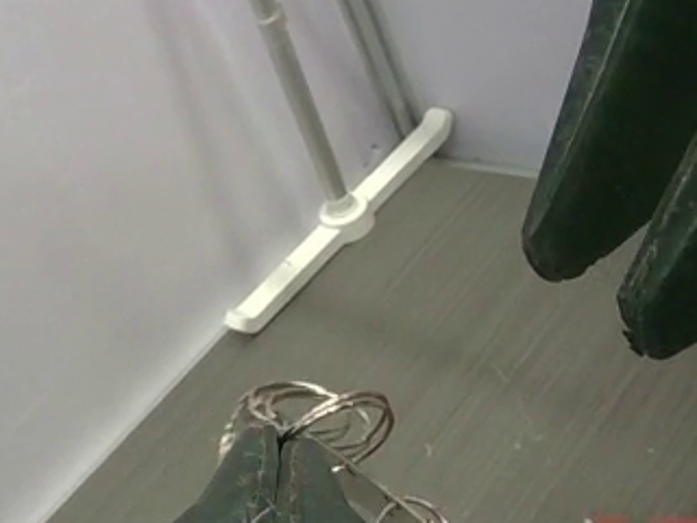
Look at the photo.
Query: does the surface at (408, 306) exceed 16 inches in distance from the camera
(A) Yes (B) No
Result: (A)
Query: How far away from the viewer does the surface at (687, 92) sit?
(A) 3 inches (B) 2 inches (C) 6 inches
Result: (C)
Query: Depth to the surface at (375, 360), please.
(A) 20 inches (B) 31 inches (C) 12 inches (D) 49 inches
Result: (B)
Query: Say which is more distant from the camera: the surface at (358, 94) or the surface at (1, 325).
(A) the surface at (1, 325) (B) the surface at (358, 94)
Result: (B)
Query: I'd like the distance from the camera to the surface at (523, 14).
(A) 54 inches (B) 34 inches (C) 139 inches (D) 87 inches
Result: (B)
